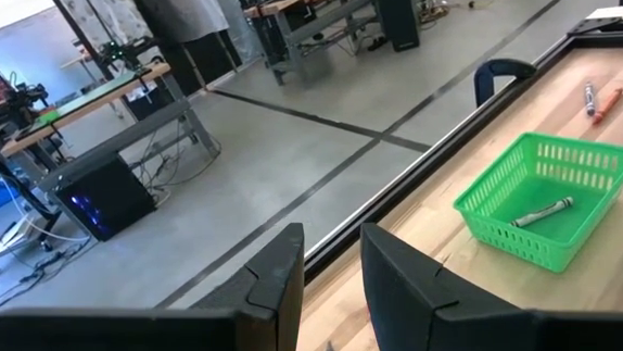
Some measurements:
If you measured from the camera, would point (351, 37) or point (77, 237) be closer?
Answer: point (77, 237)
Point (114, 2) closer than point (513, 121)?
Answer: nope
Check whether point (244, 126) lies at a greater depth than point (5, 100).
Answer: yep
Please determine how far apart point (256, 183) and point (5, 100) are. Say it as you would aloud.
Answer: one hundred eighty-five centimetres
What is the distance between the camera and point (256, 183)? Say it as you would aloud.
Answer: two hundred fifty centimetres
